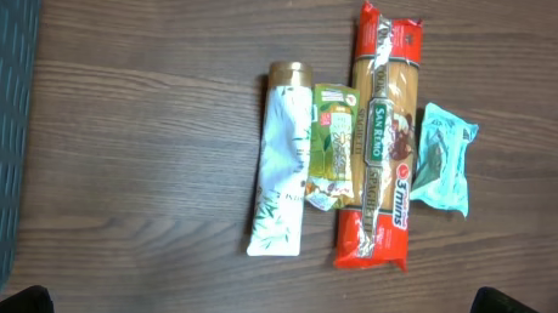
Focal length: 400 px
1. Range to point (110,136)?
Along the camera's viewing axis, point (110,136) is 414 millimetres out.
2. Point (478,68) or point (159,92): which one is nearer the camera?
When point (478,68) and point (159,92) are compared by distance to the camera, the closer is point (159,92).
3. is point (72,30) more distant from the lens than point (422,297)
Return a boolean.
false
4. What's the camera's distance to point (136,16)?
Point (136,16) sits 437 millimetres from the camera.
